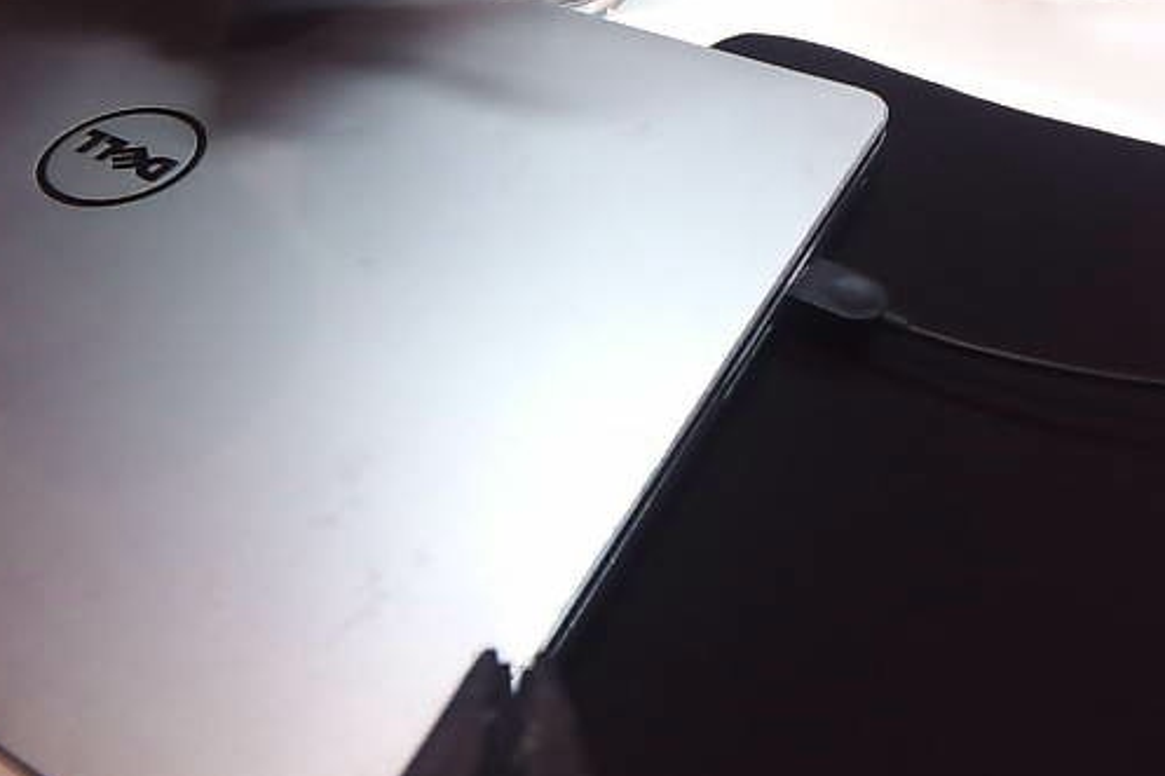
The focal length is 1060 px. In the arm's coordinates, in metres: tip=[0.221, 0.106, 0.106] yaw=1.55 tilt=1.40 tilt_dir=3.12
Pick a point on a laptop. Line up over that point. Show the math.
Laptop: pixel (324, 404)
Going straight down, the gripper lands: below the image
Offset right in the image: about -0.049 m
Offset up in the image: about 0.092 m
Image right, in the arm's axes = (cos(yaw), sin(yaw)) = (cos(1.55), sin(1.55)) = (0.021, 1.000)
Image up, in the arm's axes = (-sin(yaw), cos(yaw)) = (-1.000, 0.021)
Move = offset right * image right + offset up * image up = -0.049 * (0.021, 1.000) + 0.092 * (-1.000, 0.021) = (-0.093, -0.047) m
Target = tip + move = (0.221, 0.106) + (-0.093, -0.047) = (0.128, 0.059) m
Distance to move = sqrt((-0.093)^2 + (-0.047)^2) = 0.104 m
Lined up already (within 0.02 m)? 0.104 >= 0.02, so no
